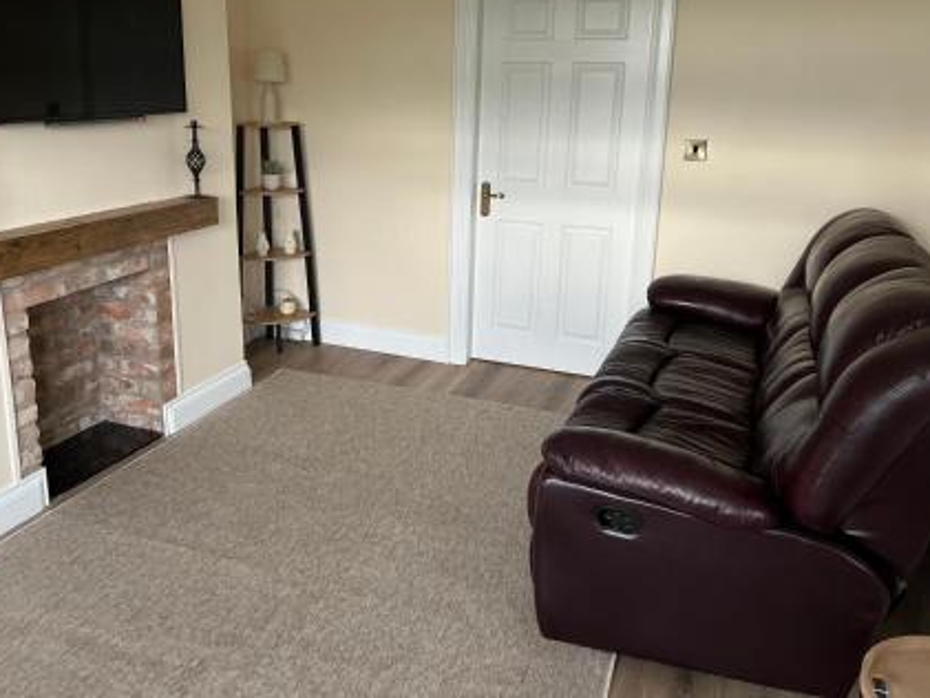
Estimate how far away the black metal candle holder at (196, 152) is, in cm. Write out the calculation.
Edge pixels: (188, 122), (201, 193)
True size: about 31.5 cm
Size in pixels = sqrt((201 - 188)^2 + (193 - 122)^2) = 72 px
Focal length: about 790 px
Depth = focal length * true size / size in pixels = 790 * 31.5 / 72 = 345.6 cm
